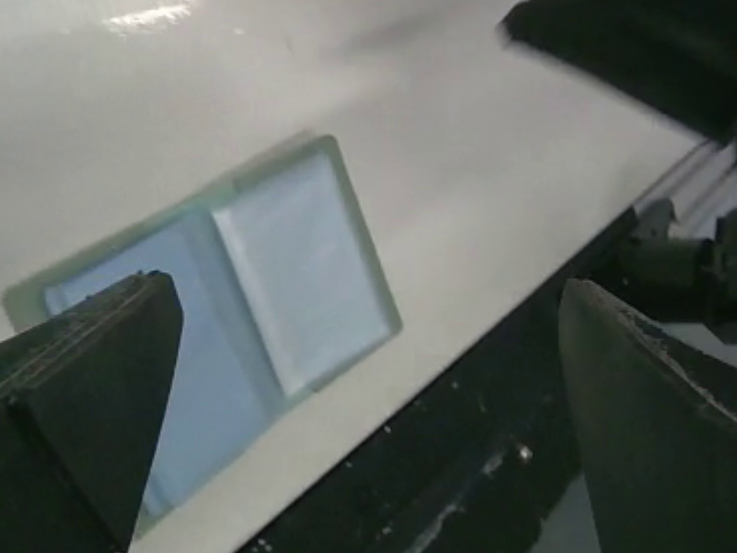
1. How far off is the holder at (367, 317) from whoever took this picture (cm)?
~38.3 cm
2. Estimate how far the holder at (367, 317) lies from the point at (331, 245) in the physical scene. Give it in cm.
~4.2 cm
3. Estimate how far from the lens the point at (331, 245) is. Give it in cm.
~36.6 cm
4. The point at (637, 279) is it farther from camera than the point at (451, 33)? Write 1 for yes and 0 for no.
1
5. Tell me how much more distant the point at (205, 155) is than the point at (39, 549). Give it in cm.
~22.5 cm
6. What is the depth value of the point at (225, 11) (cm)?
~32.9 cm
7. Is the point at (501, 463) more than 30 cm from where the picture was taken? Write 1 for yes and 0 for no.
1
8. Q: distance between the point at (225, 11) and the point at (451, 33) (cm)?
~16.0 cm
